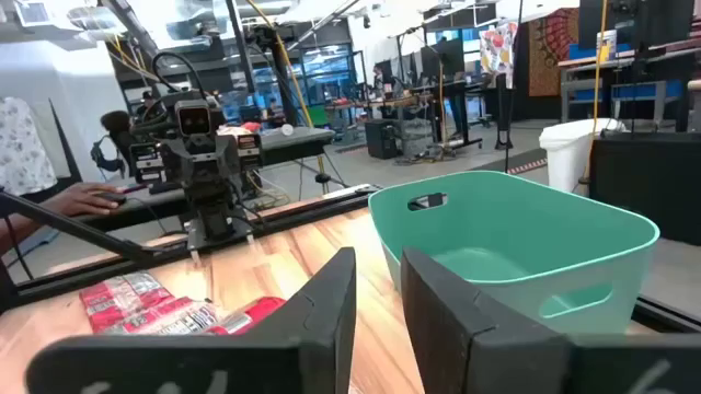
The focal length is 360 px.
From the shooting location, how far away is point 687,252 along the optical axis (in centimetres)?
175.3

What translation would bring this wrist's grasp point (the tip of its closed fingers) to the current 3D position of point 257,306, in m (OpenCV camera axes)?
(-0.128, 0.120, 0.344)

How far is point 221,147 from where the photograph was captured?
0.517 m

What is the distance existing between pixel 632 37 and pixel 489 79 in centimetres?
282.1

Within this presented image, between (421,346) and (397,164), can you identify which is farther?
(397,164)

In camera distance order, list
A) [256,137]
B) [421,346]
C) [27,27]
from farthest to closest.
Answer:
1. [27,27]
2. [256,137]
3. [421,346]

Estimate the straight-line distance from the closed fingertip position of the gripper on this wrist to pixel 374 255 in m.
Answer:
0.470

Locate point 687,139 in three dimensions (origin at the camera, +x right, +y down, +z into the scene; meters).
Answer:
(1.638, -0.287, 1.704)

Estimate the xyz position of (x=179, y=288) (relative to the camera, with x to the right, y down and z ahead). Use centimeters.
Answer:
(-27.0, 14.2, 55.9)

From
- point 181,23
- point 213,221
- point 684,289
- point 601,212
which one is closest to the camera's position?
point 601,212

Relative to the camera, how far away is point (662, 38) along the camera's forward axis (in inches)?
79.75

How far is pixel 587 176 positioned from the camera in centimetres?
215.2

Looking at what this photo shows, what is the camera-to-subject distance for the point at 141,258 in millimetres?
651

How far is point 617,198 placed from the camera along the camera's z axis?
1.963m

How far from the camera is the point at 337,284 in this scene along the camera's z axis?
80 millimetres

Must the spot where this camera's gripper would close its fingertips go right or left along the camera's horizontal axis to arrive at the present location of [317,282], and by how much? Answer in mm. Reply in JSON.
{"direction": "left", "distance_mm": 18}

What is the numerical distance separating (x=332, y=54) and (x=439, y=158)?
2.210m

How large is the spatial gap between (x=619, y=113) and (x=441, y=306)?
4.198 metres

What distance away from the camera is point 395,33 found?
4.954 meters

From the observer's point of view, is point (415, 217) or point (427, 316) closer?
point (427, 316)

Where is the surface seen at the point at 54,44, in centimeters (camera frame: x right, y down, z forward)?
(-329.4, -172.4, 391.6)

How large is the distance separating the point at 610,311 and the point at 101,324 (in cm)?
58.0

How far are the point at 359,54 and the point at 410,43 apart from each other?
28.39 inches

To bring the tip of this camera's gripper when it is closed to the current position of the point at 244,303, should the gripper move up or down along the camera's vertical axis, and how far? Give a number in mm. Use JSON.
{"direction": "down", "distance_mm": 127}

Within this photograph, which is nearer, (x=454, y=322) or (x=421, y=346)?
(x=454, y=322)

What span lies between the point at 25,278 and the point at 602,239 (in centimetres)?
92.7

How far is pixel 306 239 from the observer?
681mm
